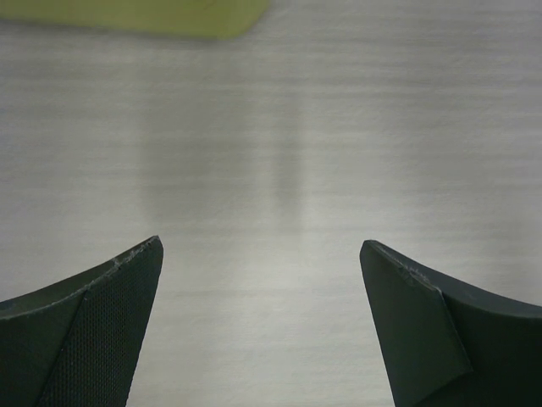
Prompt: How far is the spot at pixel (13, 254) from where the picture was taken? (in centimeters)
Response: 33.1 cm.

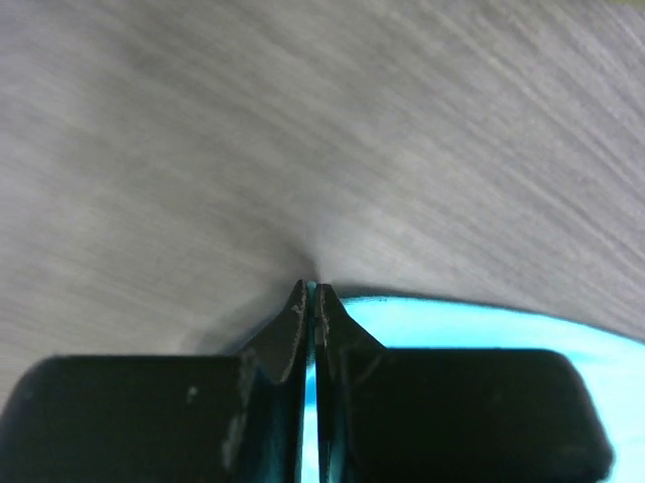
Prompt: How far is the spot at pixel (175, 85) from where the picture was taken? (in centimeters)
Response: 12.4 cm.

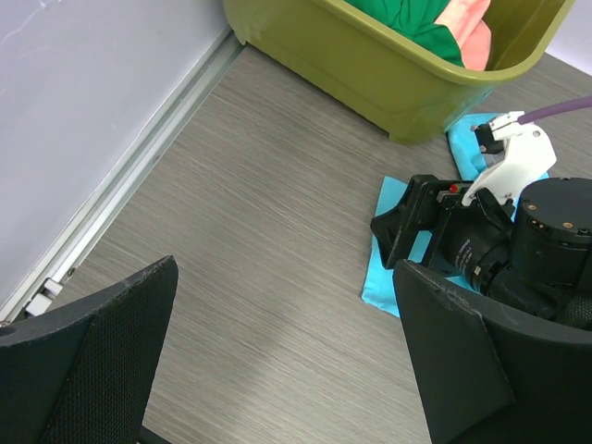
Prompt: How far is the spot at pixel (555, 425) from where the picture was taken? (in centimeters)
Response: 6.6 cm.

